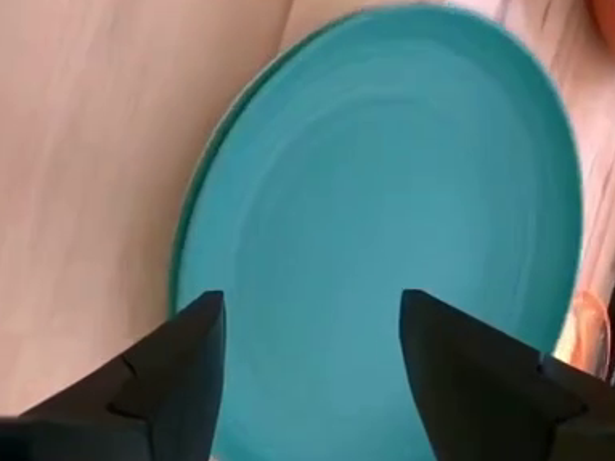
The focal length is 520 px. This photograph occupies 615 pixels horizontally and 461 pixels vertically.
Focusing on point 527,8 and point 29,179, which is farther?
point 527,8

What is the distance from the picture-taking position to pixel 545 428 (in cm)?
6.3

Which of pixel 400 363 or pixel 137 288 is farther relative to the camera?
pixel 400 363

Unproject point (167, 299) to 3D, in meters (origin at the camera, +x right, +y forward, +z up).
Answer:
(-0.064, 0.235, -0.031)

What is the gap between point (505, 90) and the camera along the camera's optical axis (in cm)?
29.0

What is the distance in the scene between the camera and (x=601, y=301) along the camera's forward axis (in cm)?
47.2

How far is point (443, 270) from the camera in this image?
304 millimetres

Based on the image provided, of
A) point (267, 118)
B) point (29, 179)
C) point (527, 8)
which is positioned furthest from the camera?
point (527, 8)

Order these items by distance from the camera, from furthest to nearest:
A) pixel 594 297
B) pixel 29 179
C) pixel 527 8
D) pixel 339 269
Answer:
pixel 594 297 → pixel 527 8 → pixel 339 269 → pixel 29 179

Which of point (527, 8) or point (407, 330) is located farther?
point (527, 8)

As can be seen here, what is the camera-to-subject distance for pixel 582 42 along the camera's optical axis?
384 mm

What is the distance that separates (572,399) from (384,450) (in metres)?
0.24

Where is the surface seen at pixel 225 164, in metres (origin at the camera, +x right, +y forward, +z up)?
(-0.034, 0.213, 0.027)

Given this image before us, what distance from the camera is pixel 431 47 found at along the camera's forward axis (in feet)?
0.86

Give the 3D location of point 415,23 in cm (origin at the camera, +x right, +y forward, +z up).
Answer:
(5.1, 24.9, 9.9)

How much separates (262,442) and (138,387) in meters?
0.20

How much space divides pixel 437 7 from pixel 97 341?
21.9 centimetres

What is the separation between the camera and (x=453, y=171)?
0.968 ft

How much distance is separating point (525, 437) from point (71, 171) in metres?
0.19

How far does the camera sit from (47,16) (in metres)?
0.19

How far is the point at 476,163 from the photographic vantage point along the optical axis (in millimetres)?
301

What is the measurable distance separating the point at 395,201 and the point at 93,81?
0.16m

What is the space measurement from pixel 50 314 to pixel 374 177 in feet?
0.54
